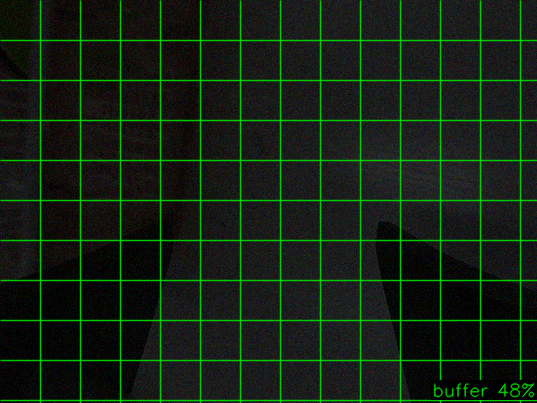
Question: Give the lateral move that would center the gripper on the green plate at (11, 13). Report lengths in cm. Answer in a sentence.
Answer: The left/right displacement of the green plate at (11, 13) relative to the tool tip is 27.0 centimeters to the left.

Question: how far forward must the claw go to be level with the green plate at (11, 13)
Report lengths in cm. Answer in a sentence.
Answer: The along-axis distance from the fingertips to the green plate at (11, 13) works out to 27.2 centimeters.

